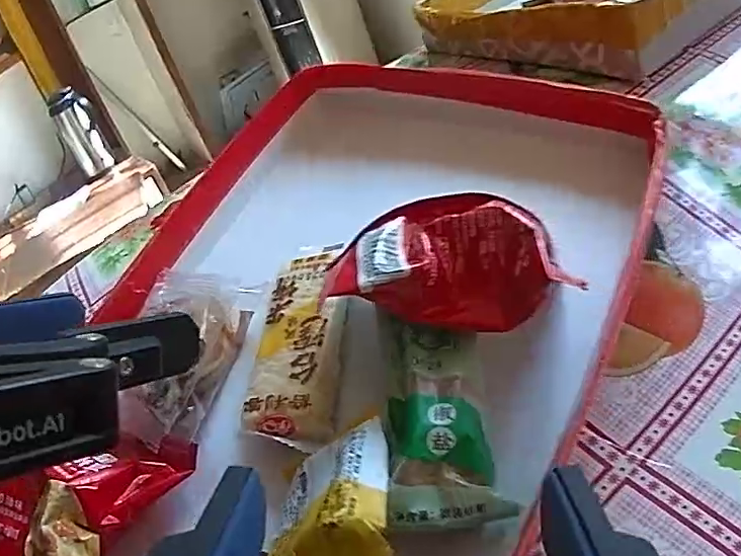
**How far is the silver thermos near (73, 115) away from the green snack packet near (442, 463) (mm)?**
1894

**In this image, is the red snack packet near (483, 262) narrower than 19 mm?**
no

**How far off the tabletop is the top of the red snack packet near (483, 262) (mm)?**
74

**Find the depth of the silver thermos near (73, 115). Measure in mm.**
1636

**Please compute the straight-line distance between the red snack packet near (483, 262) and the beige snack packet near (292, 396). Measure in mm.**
81

